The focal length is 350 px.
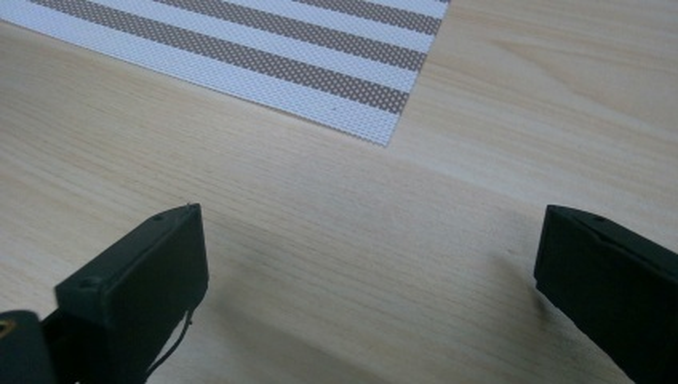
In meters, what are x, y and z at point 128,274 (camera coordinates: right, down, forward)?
(-0.034, 0.013, 0.056)

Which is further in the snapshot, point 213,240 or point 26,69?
point 26,69

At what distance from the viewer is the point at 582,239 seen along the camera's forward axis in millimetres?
70

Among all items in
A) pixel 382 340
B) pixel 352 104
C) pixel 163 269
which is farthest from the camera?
pixel 352 104

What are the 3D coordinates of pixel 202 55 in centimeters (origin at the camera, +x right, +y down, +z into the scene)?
(-5.7, -5.7, 14.5)

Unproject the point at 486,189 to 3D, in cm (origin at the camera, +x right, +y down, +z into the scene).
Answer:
(4.8, -0.1, 11.2)

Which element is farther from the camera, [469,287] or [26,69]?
[26,69]

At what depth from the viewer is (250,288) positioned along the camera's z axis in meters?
0.101

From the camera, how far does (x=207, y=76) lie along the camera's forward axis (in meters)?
0.139

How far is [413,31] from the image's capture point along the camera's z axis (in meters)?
0.147

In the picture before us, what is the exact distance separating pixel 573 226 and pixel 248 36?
0.139 m

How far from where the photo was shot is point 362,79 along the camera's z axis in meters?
0.136

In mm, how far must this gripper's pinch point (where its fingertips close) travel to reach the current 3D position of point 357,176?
12

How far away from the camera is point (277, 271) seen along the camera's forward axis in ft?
0.338

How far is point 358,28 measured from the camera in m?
0.149

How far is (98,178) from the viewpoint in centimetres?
12.0

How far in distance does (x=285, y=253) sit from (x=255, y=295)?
0.58 inches

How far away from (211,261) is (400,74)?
0.097 meters

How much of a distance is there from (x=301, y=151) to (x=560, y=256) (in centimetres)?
8.2

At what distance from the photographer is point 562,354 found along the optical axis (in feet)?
0.297

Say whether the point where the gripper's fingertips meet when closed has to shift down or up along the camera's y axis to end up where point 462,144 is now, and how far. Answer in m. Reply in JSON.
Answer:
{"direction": "up", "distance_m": 0.023}

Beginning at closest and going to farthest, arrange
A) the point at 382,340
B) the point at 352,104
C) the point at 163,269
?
the point at 163,269, the point at 382,340, the point at 352,104

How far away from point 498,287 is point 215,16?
15.7 cm

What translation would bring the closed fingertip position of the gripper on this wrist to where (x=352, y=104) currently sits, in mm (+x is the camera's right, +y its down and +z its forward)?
(-4, -39, 17)

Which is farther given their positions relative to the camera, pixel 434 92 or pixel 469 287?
pixel 434 92

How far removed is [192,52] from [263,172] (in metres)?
0.069

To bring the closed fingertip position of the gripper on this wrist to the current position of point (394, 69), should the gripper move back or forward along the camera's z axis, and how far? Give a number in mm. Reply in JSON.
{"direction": "forward", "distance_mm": 25}
